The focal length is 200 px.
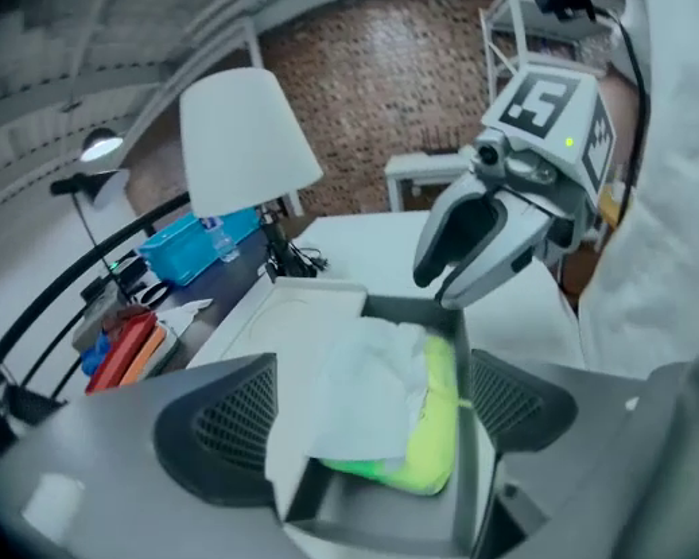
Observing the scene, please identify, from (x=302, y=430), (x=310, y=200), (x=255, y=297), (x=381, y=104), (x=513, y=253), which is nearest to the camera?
(x=513, y=253)

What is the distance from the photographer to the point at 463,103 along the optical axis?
4.037ft

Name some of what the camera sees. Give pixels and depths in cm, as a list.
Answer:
- yellow-green tissue pack [430, 430]: 12.6 cm

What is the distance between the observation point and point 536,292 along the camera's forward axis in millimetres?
245

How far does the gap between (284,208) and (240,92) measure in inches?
95.89

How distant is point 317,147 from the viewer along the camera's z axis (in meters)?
1.907

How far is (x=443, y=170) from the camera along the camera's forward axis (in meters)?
1.092

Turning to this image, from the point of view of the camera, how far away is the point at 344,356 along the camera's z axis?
0.583ft

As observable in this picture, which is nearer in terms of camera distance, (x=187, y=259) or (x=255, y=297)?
(x=255, y=297)

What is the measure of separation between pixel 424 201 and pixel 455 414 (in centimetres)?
225.5

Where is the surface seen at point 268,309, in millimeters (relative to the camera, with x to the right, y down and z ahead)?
(-104, 39, 256)

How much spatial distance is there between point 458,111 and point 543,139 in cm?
206.7

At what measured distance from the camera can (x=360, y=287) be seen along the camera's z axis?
0.812 feet

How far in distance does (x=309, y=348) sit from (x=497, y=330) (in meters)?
0.236

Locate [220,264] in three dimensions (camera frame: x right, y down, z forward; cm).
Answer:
(-41.7, -3.9, 60.8)

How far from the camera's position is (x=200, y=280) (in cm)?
55.5

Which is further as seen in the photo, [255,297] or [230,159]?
[255,297]

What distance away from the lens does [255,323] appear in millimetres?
241
